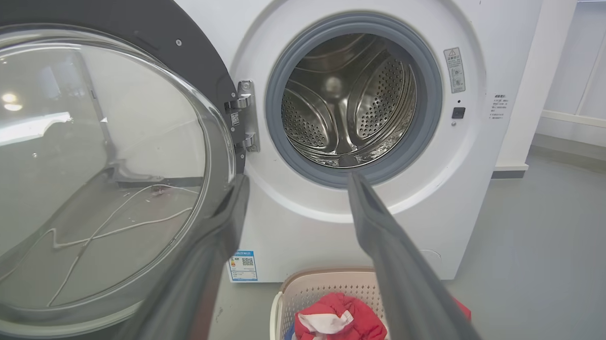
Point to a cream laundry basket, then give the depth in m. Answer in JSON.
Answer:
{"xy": [315, 287], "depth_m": 0.573}

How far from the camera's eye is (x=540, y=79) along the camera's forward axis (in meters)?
0.979

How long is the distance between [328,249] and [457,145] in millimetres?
377

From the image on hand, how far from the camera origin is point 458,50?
424mm

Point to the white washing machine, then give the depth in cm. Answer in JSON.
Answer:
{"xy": [300, 242], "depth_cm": 60.8}

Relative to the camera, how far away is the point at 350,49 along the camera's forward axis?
2.387 ft

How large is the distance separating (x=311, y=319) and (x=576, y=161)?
179.0 centimetres

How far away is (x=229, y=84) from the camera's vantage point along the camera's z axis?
40.8cm

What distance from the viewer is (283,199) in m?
0.569

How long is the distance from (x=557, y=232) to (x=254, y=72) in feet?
3.777

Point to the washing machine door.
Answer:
(93, 175)

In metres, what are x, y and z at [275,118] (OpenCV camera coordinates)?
(-0.054, -0.104, 0.494)

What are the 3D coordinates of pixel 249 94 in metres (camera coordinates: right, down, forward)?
(-0.103, -0.143, 0.469)

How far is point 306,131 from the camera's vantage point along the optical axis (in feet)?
2.923

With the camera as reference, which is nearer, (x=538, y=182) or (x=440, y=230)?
(x=440, y=230)

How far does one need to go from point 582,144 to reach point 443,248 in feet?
4.983

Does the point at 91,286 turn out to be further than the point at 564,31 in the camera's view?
No

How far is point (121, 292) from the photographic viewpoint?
0.309 metres

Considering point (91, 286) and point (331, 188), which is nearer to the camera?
point (91, 286)

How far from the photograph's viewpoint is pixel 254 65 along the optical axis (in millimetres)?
452
